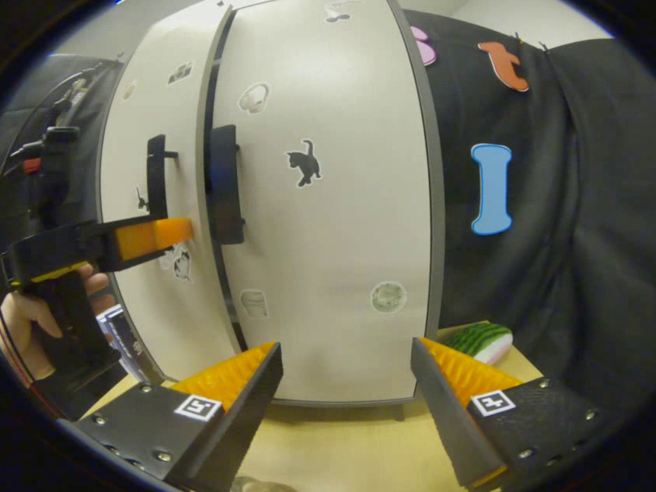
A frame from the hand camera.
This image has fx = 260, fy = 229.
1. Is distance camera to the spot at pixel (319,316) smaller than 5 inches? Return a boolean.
false
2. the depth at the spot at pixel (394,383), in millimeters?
around 336 millimeters
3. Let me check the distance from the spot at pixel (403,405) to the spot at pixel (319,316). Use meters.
around 0.377 meters
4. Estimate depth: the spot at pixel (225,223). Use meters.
around 0.246 meters
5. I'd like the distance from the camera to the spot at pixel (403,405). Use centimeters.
around 43.3 centimeters
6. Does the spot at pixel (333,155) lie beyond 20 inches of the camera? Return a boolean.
false
